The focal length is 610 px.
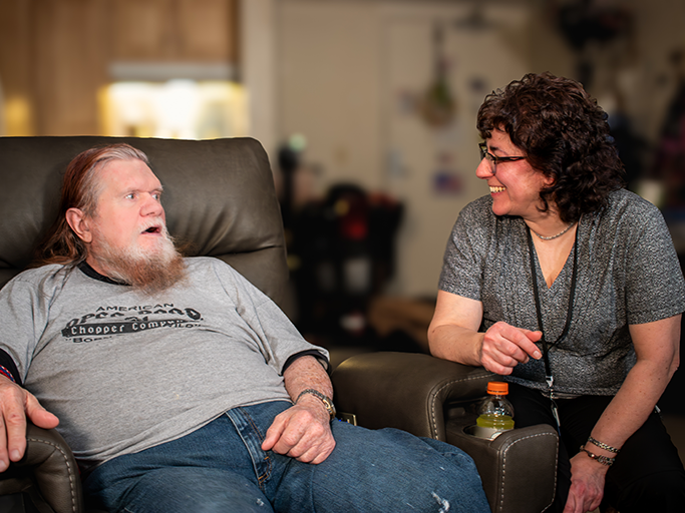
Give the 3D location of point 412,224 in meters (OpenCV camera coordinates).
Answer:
(0.51, -0.23, 4.44)

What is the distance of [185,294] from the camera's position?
1.39 m

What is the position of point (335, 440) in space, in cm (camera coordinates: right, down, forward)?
(-1, 35, 118)

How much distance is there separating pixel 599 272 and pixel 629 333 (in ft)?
0.51

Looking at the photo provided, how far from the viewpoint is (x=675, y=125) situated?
3352mm

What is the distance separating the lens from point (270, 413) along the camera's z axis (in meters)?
1.23

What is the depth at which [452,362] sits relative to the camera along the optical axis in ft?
4.39

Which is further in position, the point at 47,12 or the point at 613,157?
the point at 47,12

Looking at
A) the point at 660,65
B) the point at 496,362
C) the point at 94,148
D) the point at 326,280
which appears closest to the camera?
the point at 496,362

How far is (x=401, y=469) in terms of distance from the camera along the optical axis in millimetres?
1090

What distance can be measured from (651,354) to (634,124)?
2710mm

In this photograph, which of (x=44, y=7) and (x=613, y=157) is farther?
(x=44, y=7)

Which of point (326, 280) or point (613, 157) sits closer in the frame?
point (613, 157)

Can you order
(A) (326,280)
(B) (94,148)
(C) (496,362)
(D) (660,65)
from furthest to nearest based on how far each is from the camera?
(A) (326,280) > (D) (660,65) > (B) (94,148) > (C) (496,362)

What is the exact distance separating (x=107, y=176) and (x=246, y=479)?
29.6 inches

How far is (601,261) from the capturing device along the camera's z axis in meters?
1.33

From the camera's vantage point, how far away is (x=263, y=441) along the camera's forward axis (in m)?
1.15

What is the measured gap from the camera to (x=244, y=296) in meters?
1.46

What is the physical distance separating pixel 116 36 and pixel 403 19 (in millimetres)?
2045

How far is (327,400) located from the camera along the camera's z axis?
128cm

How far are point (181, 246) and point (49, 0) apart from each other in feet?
12.0

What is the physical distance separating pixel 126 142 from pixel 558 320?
1.13 metres

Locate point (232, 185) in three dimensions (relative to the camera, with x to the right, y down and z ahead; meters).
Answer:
(-0.29, -0.19, 1.62)
